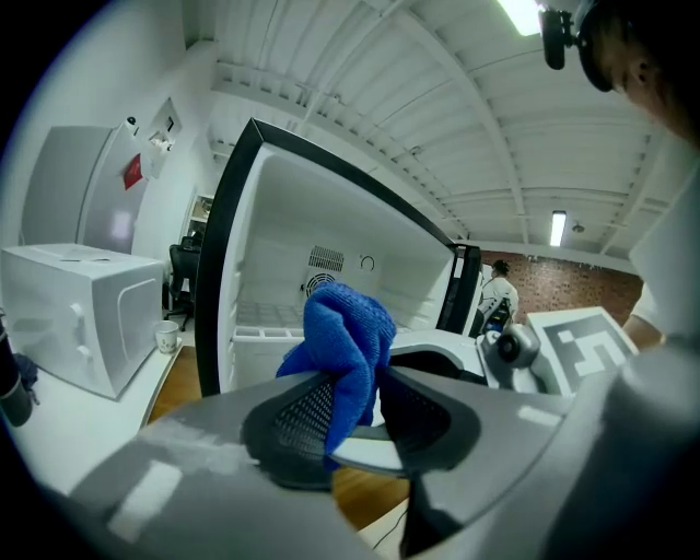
which nearer the surface at (234, 223) or the cloth at (345, 340)	cloth at (345, 340)
greater camera distance (the surface at (340, 364), the surface at (386, 293))	surface at (386, 293)
the surface at (479, 203) vs the surface at (409, 159) nearer	surface at (409, 159)
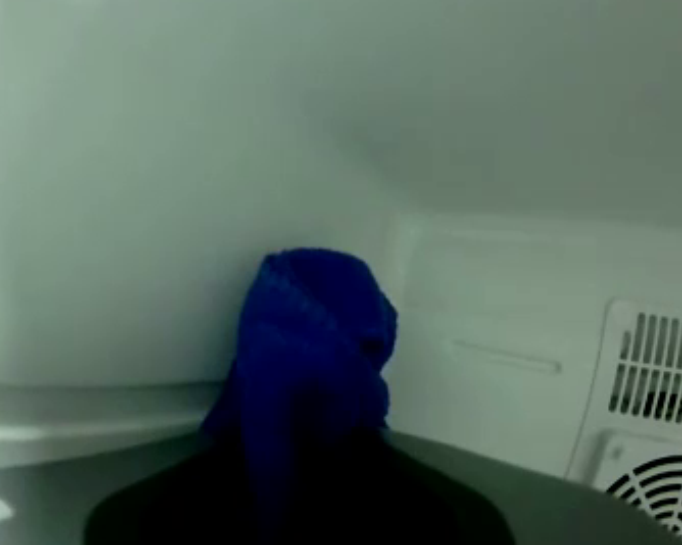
which nearer the surface at (591, 235) or the blue cloth at (313, 339)	blue cloth at (313, 339)
greater camera distance (the surface at (444, 245), the surface at (276, 292))	surface at (444, 245)
the surface at (78, 354) vs the surface at (252, 205) nearer	surface at (78, 354)
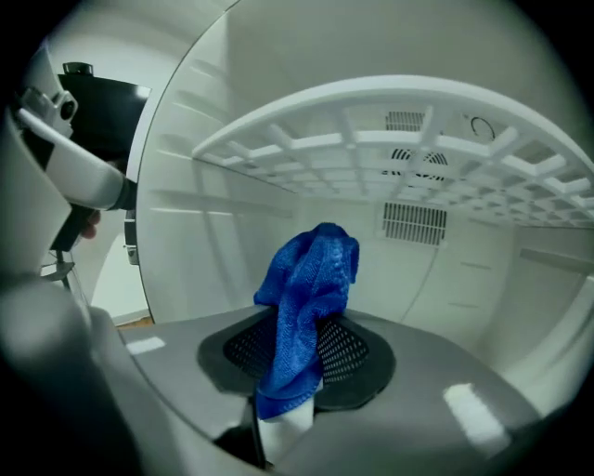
which nearer the blue cloth at (312, 280) or the surface at (290, 220)	blue cloth at (312, 280)
greater camera distance (the surface at (234, 191), the surface at (294, 327))	surface at (234, 191)
the surface at (253, 228) vs the surface at (301, 217) nearer	surface at (253, 228)
